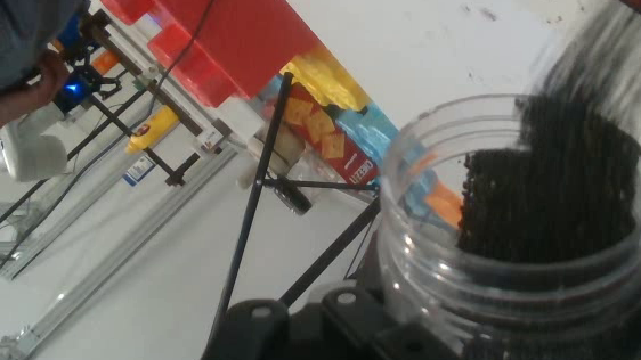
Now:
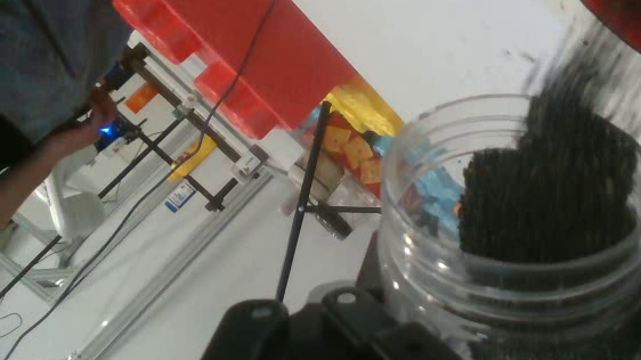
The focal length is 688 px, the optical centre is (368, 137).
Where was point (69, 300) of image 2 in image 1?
[25, 273]
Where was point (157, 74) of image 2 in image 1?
[119, 44]
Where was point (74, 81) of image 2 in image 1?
[22, 42]
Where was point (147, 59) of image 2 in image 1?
[108, 28]
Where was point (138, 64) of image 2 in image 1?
[98, 32]
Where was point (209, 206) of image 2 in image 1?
[169, 181]
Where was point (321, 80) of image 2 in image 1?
[280, 48]
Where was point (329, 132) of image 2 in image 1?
[290, 104]
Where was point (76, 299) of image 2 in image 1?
[33, 272]
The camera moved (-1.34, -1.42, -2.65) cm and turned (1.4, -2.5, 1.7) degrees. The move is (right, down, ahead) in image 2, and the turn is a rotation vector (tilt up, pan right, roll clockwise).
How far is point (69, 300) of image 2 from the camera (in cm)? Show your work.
In image 1: (25, 273)
Lens distortion: small
Corrected for the turn = (25, 273) rotated by (-1.4, 2.5, -1.7) degrees = (64, 297)
Disparity in x = 64 - 69 = -5 px, too small to triangulate
Depth by eye ≈ 318.0 cm
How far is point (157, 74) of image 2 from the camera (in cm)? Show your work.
In image 1: (119, 44)
Lens distortion: small
Corrected for the turn = (119, 44) rotated by (-1.4, 2.5, -1.7) degrees = (151, 69)
Disparity in x = 151 - 157 = -6 px, too small to triangulate
Depth by eye ≈ 217.8 cm
